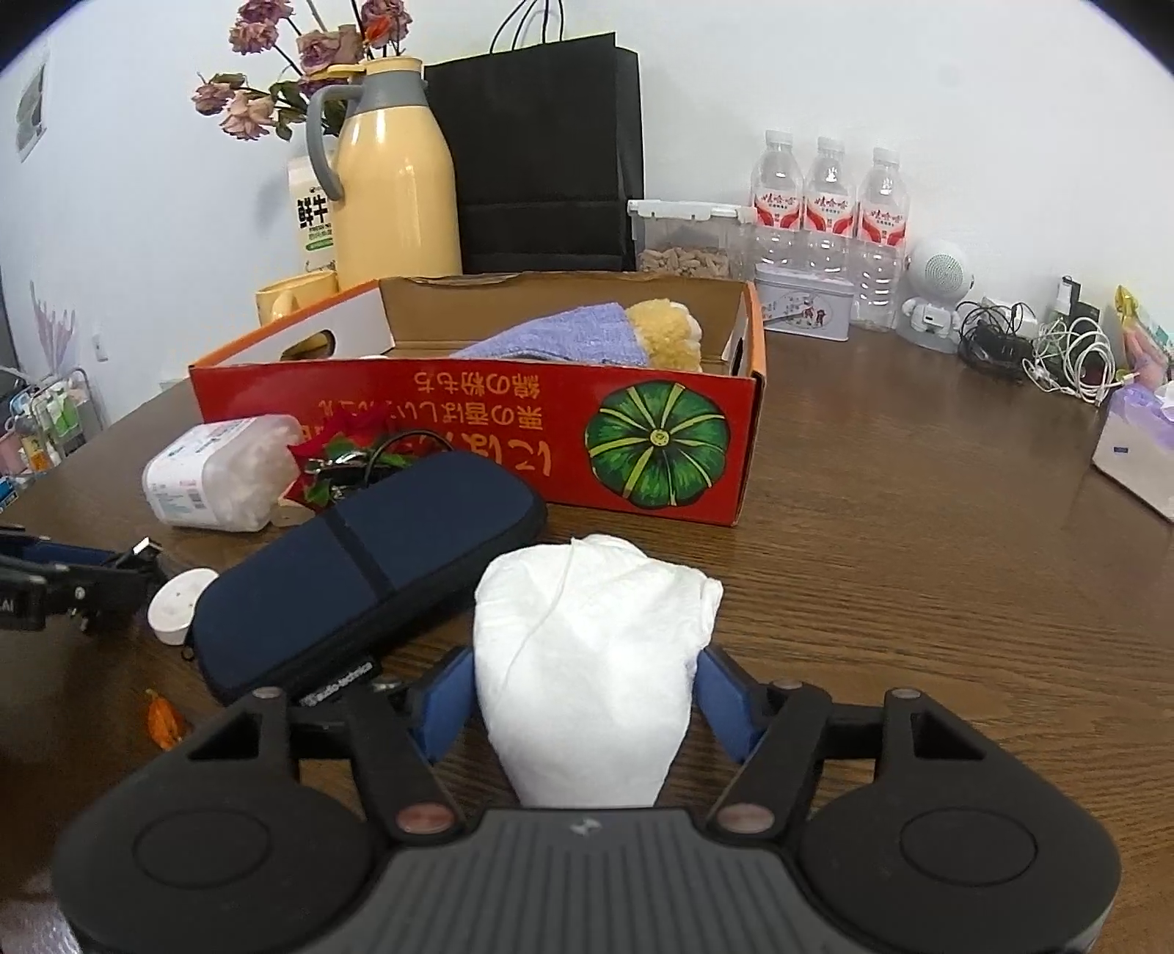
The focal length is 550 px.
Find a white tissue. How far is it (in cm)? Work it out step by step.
Pixel: (588, 634)
Endpoints: (474, 646), (691, 703)
Apparent size = √((691 − 474)² + (703 − 646)²) = 224 px
True size ≈ 5.6 cm
Depth = focal length × true size / apparent size = 550 × 5.6 / 224 = 13.8 cm
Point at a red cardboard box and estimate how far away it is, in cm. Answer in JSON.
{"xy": [613, 439], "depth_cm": 22.3}
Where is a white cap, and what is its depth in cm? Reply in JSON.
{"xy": [173, 607], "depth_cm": 18.2}
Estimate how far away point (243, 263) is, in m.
0.802
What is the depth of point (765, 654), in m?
0.179
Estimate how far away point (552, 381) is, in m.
0.214
